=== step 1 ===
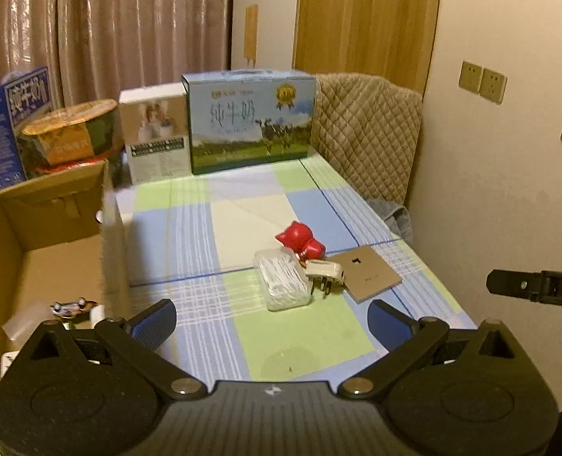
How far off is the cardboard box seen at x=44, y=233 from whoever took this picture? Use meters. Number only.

0.374

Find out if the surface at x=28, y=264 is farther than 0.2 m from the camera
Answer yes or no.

Yes

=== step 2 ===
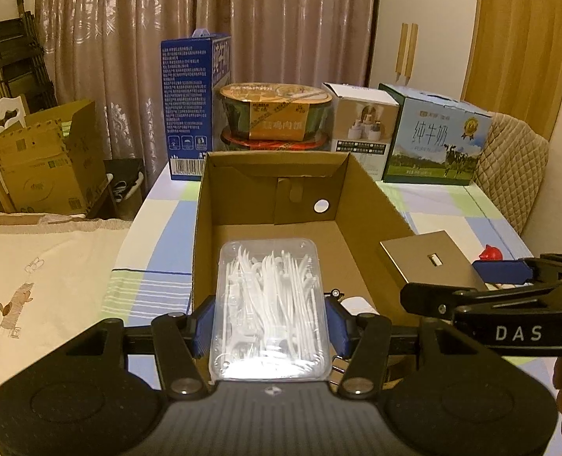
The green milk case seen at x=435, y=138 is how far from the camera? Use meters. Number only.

0.561

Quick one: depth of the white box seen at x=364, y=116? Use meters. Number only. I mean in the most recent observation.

0.525

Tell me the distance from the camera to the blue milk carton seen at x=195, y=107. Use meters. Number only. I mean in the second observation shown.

0.467

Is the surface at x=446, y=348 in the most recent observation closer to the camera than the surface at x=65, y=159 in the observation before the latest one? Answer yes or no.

Yes

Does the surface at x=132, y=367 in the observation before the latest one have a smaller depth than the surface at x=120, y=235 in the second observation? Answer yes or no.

Yes

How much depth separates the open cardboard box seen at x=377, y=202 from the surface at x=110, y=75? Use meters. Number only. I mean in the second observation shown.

0.883

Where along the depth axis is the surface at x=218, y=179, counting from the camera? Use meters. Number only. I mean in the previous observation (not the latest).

0.593

